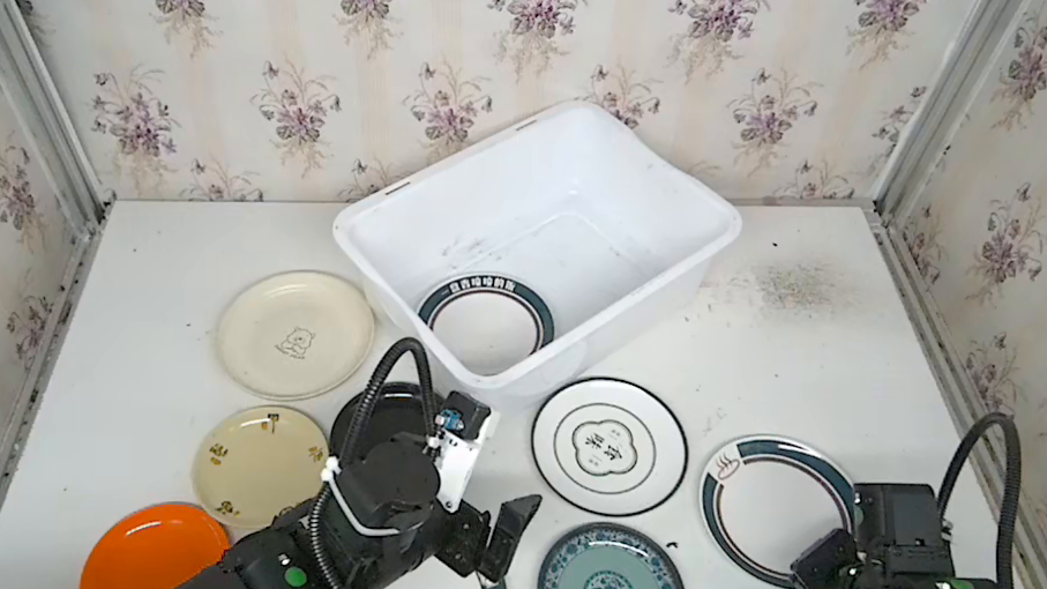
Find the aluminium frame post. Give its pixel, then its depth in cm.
(96, 198), 124.0 cm
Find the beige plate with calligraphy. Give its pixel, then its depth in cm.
(241, 456), 96.5 cm
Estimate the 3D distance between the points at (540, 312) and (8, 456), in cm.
67.5
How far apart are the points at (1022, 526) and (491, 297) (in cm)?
68.1
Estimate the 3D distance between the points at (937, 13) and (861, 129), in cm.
18.6
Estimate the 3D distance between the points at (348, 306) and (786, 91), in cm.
67.4
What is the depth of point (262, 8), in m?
1.087
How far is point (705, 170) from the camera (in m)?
1.260
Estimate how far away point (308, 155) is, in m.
1.222
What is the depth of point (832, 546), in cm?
79.4
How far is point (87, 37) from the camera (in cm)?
111.3
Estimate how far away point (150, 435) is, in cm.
98.3
